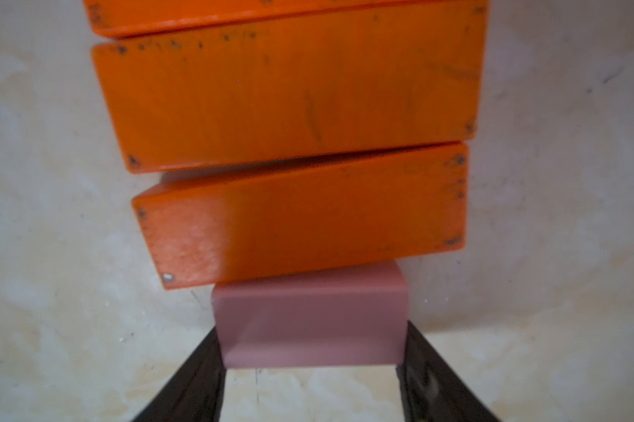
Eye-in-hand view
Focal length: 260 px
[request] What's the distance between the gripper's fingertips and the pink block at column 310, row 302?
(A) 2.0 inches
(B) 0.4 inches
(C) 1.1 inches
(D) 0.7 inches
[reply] C
